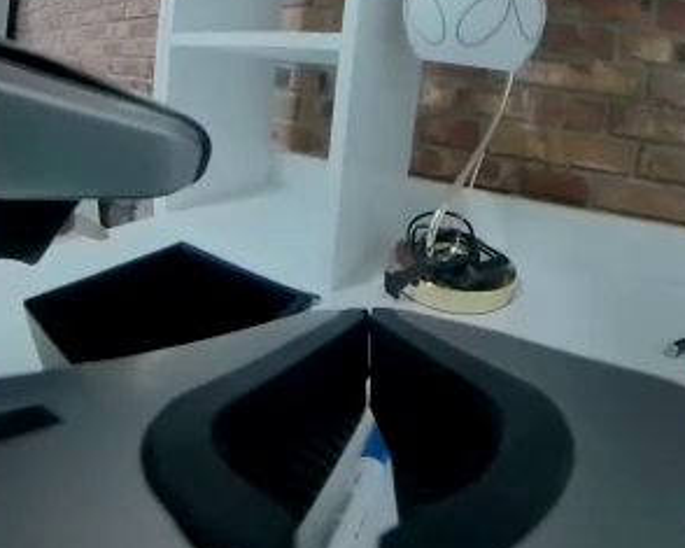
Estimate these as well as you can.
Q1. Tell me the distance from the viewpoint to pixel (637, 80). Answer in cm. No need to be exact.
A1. 36 centimeters

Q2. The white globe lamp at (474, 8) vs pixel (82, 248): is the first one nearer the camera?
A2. Yes

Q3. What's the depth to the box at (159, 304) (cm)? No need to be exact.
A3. 18 centimeters

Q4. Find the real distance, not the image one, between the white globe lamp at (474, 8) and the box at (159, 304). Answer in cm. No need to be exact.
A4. 28 centimeters

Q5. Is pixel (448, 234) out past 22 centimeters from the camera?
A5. Yes

